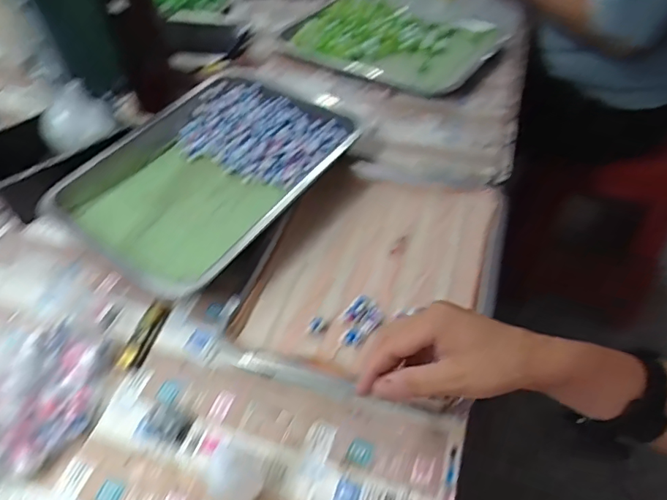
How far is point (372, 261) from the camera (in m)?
0.56
